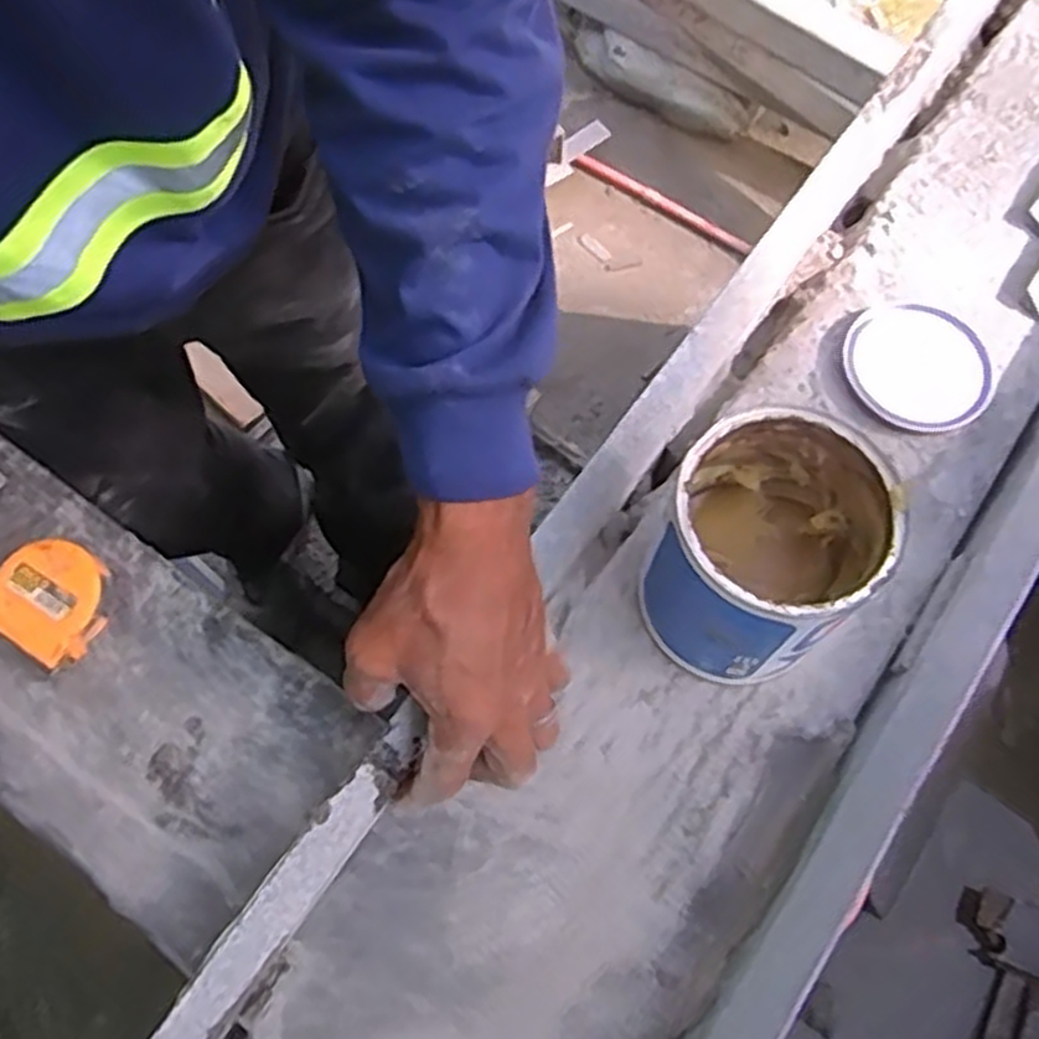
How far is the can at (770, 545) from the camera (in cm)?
45.5
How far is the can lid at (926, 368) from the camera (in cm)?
56.5
